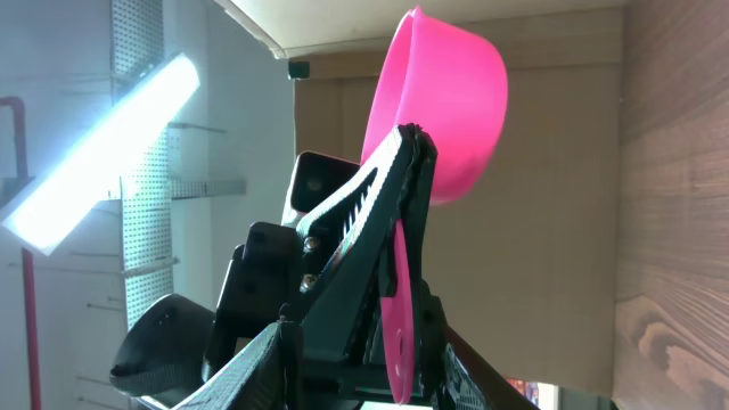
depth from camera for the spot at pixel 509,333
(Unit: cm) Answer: 82.1 cm.
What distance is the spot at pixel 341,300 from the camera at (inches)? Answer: 4.8 in.
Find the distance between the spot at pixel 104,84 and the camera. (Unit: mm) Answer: 1803 mm.
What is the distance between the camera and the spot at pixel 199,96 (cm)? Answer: 235.0 cm.
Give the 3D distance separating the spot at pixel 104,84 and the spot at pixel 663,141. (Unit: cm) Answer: 218.7 cm.
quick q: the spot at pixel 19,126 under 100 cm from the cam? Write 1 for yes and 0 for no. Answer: 0
